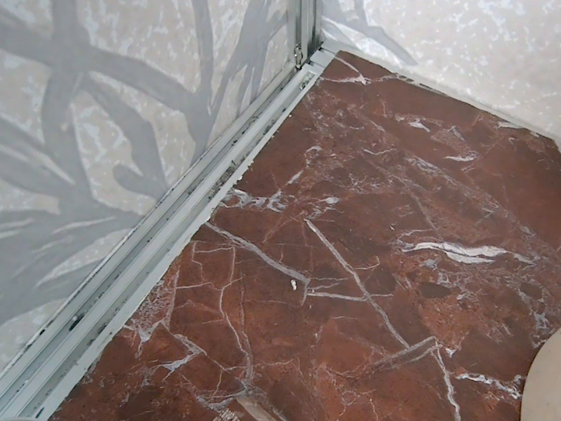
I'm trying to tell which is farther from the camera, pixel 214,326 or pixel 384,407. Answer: pixel 214,326
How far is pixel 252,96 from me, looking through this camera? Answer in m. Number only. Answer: 0.538
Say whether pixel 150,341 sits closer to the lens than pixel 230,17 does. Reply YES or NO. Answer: YES
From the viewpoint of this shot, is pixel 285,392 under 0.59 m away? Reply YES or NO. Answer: YES
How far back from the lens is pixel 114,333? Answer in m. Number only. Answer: 0.328
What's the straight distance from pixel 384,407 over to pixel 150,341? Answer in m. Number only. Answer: 0.182
